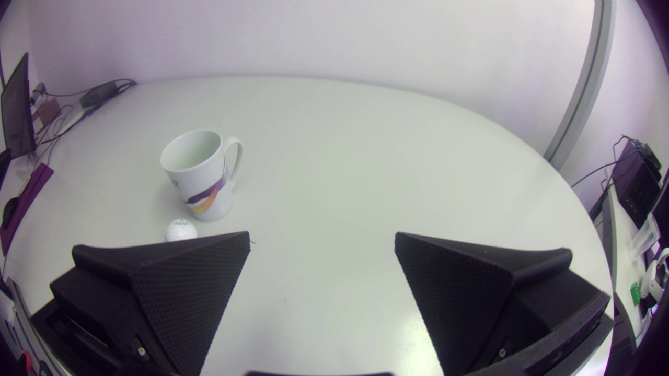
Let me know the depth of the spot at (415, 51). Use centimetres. roughly 56.5 cm
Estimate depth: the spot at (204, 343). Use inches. roughly 2.4 in
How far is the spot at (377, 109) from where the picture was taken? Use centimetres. roughly 53.2 cm
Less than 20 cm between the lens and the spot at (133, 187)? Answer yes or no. no
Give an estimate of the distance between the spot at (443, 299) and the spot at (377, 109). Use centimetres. roughly 51.1 cm
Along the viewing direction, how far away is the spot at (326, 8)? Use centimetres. roughly 52.7 cm
